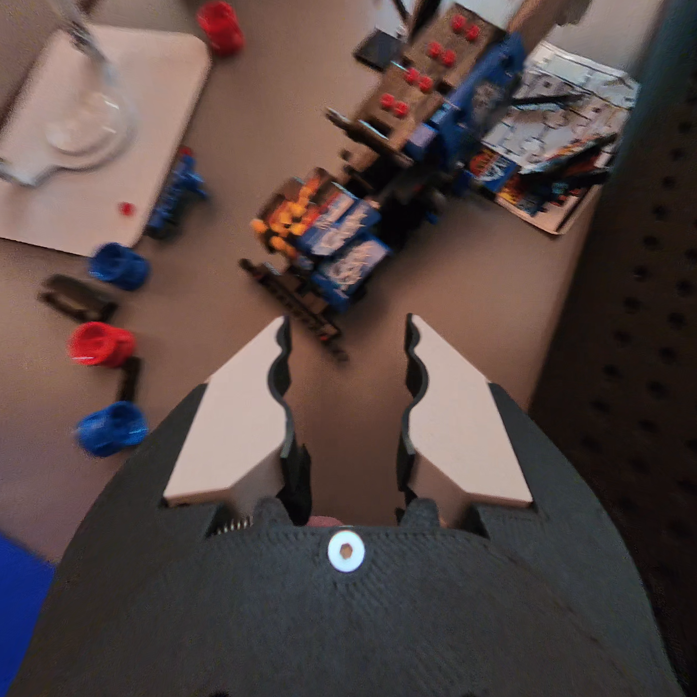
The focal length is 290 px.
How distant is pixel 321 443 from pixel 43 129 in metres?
0.371

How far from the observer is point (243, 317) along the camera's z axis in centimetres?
21.5

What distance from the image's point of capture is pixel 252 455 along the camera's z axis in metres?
0.069

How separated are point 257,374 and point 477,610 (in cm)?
7.7

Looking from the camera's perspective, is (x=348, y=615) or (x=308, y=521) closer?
(x=348, y=615)

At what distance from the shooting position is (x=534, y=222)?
0.208 metres

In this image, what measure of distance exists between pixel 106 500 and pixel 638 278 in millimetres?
259

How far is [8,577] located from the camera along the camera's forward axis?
171 mm

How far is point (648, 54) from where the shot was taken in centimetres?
22.6

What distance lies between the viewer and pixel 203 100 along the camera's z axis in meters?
0.259

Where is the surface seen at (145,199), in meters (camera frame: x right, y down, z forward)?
(-0.166, -0.122, 0.240)

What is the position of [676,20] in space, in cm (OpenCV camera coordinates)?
(23.9, -23.9, 21.4)

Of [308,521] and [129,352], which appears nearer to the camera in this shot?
[308,521]

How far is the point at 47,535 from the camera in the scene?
198mm

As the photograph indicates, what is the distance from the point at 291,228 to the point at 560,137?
8.67 inches

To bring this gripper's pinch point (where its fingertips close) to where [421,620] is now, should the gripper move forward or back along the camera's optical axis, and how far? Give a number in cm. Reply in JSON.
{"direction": "back", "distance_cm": 11.0}

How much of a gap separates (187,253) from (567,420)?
0.283 meters

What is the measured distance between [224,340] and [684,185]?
31.6 cm

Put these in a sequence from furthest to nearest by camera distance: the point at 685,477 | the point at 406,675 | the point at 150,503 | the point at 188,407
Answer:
the point at 685,477, the point at 188,407, the point at 150,503, the point at 406,675

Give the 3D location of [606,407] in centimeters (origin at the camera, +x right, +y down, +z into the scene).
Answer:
(14.3, 3.3, 16.1)

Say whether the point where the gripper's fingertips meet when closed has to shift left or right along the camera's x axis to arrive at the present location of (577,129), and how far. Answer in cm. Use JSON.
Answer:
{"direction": "right", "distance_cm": 17.1}

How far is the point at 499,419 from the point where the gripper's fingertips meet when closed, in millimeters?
90

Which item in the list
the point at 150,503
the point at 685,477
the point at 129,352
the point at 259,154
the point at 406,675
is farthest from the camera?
the point at 259,154

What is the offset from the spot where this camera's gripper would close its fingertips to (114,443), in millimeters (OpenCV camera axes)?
(-145, 74, 29)

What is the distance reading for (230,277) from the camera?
223 mm

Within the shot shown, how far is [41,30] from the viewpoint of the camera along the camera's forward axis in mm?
295

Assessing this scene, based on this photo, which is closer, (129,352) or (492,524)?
(492,524)
